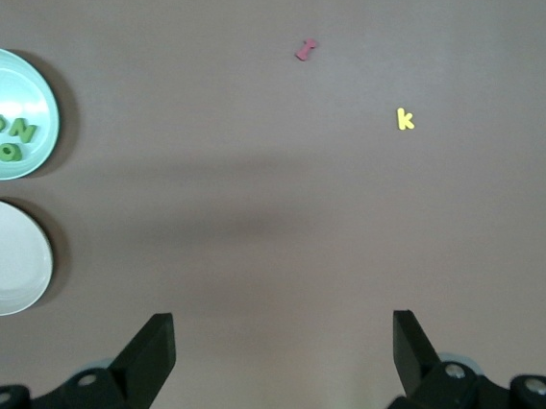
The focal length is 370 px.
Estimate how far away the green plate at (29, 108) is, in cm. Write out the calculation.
True size: about 16.1 cm
Opposite edges: (29, 65), (29, 173)
Apparent size = 173 - 65 = 108 px
Depth = focal length * true size / apparent size = 370 * 16.1 / 108 = 55.2 cm
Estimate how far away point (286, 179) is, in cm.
59.8
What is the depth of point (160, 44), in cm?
56.1
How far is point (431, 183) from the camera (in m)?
0.599
